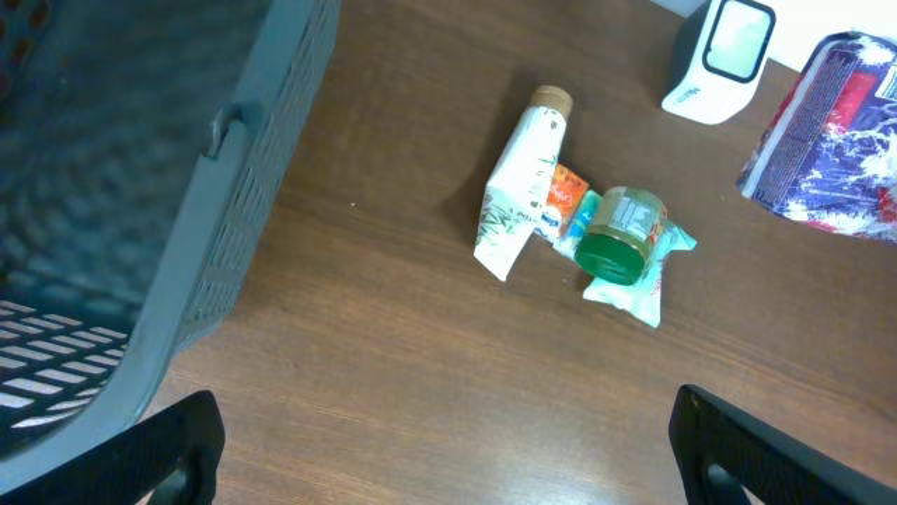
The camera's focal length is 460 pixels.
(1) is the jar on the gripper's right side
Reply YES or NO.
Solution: YES.
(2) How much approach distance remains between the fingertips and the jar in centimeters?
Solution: 32.8
